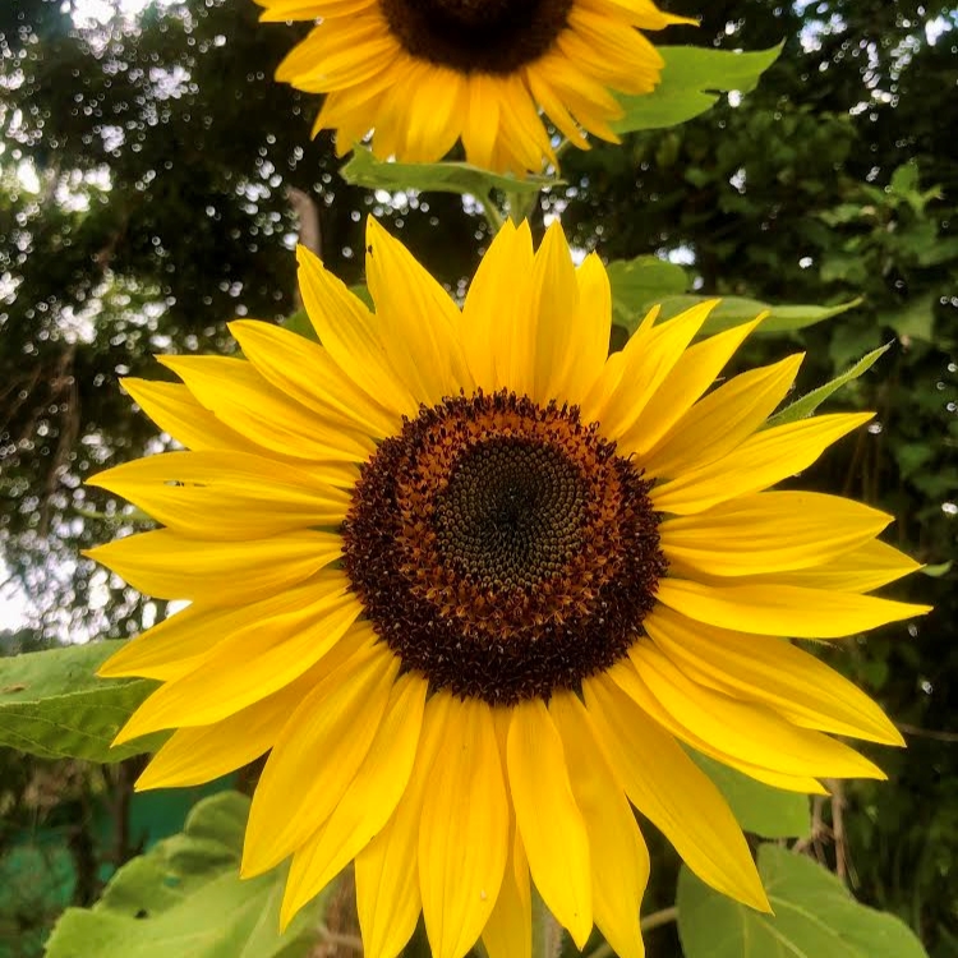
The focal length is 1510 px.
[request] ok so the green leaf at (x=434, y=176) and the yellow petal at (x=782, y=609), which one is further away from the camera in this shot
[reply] green leaf
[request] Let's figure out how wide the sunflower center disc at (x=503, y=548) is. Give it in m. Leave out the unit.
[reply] 0.08
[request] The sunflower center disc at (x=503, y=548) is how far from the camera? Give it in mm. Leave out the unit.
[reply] 388
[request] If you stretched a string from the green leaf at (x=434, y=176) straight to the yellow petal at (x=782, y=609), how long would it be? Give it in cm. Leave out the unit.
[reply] 18
